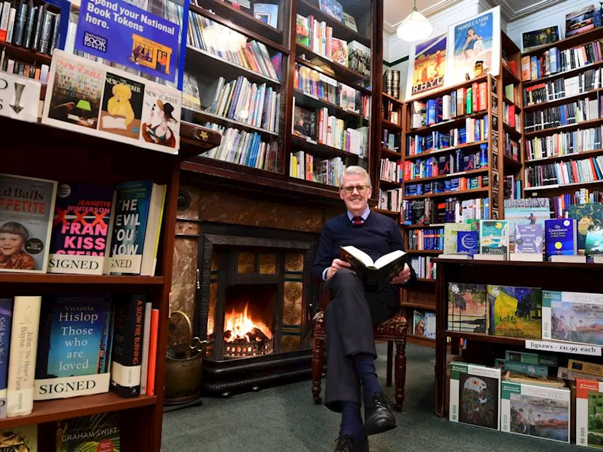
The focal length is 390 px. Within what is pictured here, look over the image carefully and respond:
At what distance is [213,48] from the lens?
2403mm

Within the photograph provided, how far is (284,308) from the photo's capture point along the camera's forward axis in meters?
2.57

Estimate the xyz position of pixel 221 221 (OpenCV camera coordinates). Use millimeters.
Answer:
(-464, -25, 2282)

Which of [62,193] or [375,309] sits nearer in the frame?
[62,193]

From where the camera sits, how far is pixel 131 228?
1068mm

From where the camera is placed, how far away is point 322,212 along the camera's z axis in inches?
109

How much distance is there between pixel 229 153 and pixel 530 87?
3.48m

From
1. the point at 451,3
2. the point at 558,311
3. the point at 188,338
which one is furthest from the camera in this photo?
the point at 451,3

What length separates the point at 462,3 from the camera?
4176mm

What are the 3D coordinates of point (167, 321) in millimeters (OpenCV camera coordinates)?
(-349, 250, 1036)

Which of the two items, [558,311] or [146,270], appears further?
[558,311]

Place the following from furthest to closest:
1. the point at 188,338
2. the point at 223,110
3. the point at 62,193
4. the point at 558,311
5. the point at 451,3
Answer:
1. the point at 451,3
2. the point at 223,110
3. the point at 188,338
4. the point at 558,311
5. the point at 62,193

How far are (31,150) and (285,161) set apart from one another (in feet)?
5.45

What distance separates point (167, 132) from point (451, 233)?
1.58 meters

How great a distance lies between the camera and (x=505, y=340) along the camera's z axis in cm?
179

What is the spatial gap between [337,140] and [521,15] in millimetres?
2995

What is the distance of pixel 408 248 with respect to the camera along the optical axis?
4374mm

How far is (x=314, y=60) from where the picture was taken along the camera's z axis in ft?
9.70

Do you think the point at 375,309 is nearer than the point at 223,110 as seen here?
Yes

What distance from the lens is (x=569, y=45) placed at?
12.7 ft

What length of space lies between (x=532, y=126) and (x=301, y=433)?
393cm

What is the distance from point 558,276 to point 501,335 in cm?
44

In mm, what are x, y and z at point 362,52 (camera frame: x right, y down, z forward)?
(506, -1440, 3229)
